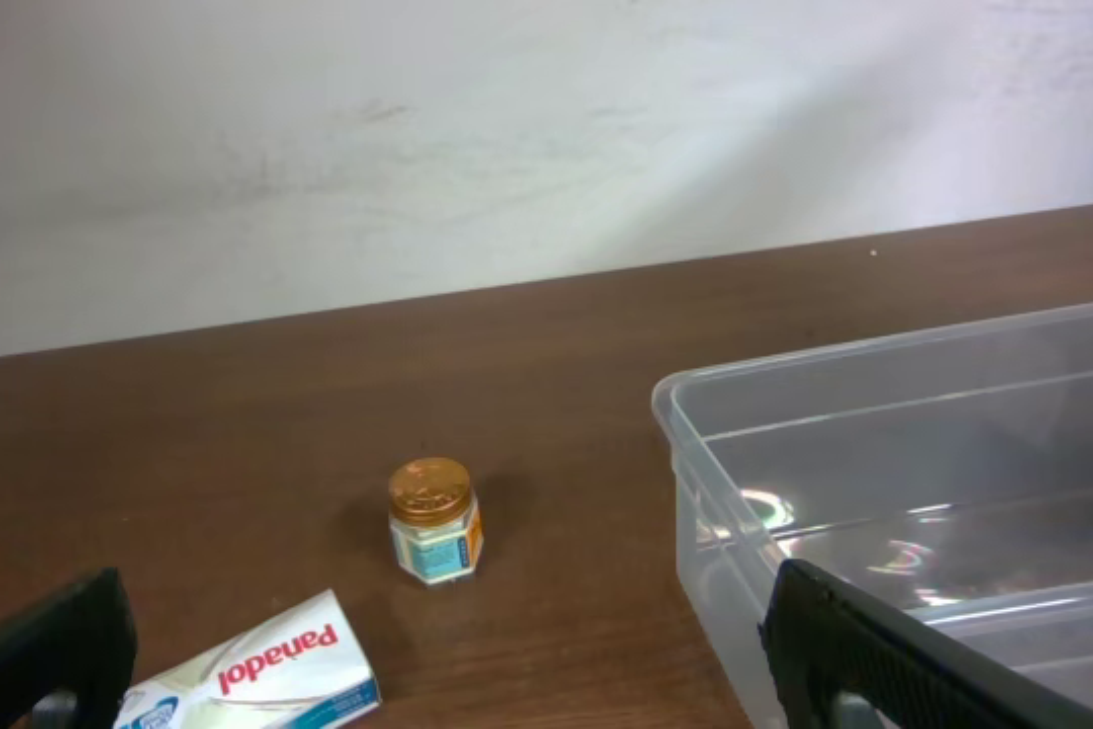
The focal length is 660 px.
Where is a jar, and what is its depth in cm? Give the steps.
Location: (438, 537)
Endpoints: (426, 458), (443, 582)
Apparent size = √((443 - 426)² + (582 - 458)²) = 125 px
Real size ≈ 6.1 cm
Distance from the camera = focal length × real size / apparent size = 660 × 6.1 / 125 = 32.2 cm
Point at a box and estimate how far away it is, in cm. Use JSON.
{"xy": [284, 677], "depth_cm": 25.9}
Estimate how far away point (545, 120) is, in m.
0.57
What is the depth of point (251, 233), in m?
0.61
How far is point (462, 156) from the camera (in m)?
0.59
